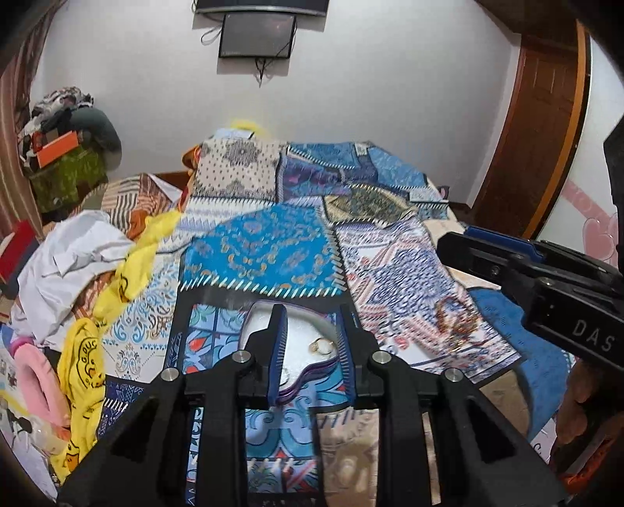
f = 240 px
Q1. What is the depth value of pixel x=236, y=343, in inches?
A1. 9.1 in.

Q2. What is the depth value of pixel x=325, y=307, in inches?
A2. 11.2 in.

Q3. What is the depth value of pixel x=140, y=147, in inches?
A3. 45.2 in.

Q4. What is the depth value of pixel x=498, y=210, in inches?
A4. 63.0 in.

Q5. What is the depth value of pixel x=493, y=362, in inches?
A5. 6.9 in.

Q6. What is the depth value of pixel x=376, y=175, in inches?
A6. 29.3 in.

